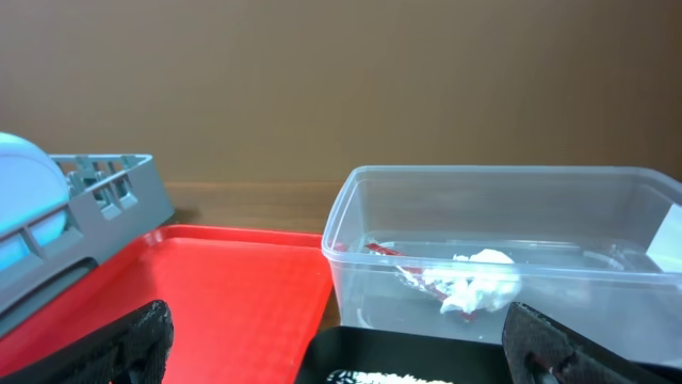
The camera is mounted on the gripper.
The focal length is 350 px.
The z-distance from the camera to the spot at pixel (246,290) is 15 in.
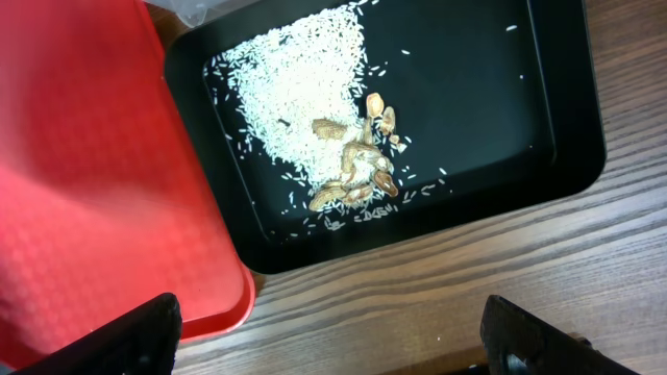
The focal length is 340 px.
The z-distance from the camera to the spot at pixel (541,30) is 9 in.
